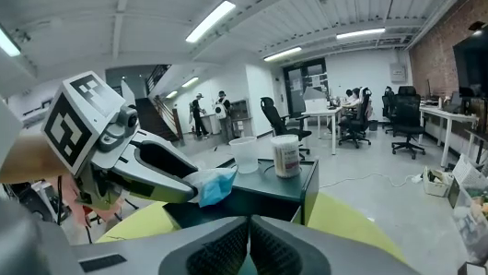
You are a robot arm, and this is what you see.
Give me the depth of the packet at x=214, y=185. Answer: 16.4 cm.
What would you say the width of the packet at x=214, y=185 is? Answer: 5.5 cm.
I want to know how far the box at x=255, y=200 is from the camera. Answer: 25.7 cm.
